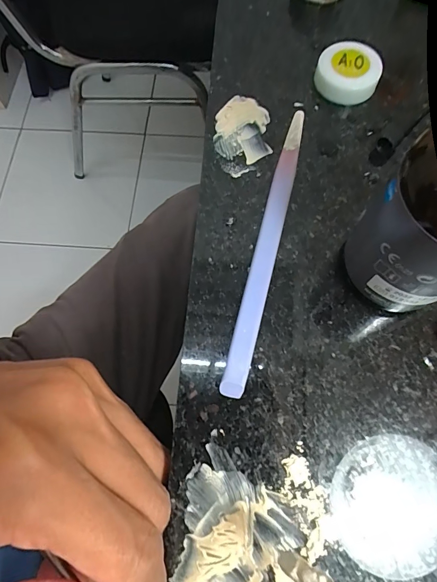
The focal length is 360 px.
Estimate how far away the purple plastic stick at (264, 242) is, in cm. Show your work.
Opposite edges: (302, 110), (229, 398)
Physical size ≈ 13.3 cm
Apparent size = √((302 - 229)² + (398 - 110)²) = 297 px
Depth = focal length · physical size / apparent size = 360 · 13.3 / 297 = 16.1 cm
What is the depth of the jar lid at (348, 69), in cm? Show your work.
Opposite edges: (314, 74), (382, 74)
Physical size ≈ 3.5 cm
Apparent size = 382 - 314 = 68 px
Depth = focal length · physical size / apparent size = 360 · 3.5 / 68 = 18.5 cm
